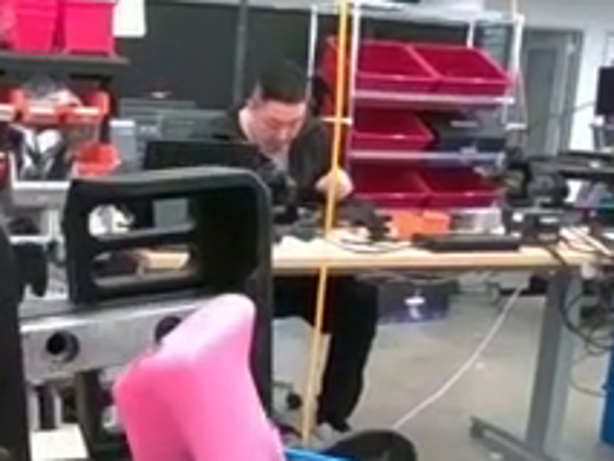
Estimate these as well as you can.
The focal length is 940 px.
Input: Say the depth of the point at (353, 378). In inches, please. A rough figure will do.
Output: The depth is 128 in.
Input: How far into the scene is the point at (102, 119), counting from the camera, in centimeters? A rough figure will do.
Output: It's about 230 cm away.
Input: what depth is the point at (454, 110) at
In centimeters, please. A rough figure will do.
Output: Approximately 533 cm.
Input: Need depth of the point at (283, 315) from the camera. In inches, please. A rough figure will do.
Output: The camera is 113 in from the point at (283, 315).
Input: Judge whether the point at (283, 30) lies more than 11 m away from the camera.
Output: no
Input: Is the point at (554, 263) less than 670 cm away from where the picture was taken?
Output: yes
